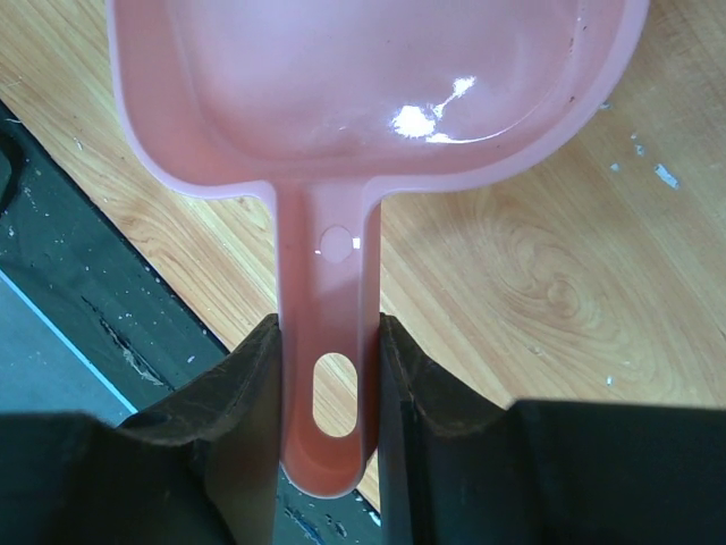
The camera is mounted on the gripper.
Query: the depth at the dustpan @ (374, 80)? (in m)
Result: About 0.143 m
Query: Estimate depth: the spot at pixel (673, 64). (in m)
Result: About 0.130 m
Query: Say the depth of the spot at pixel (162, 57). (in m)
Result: About 0.148 m
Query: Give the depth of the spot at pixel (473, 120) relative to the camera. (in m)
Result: About 0.136 m
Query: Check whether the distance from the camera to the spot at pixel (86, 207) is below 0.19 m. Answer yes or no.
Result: No
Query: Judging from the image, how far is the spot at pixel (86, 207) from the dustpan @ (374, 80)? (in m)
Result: About 0.185 m
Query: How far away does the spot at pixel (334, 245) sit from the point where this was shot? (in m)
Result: About 0.122 m
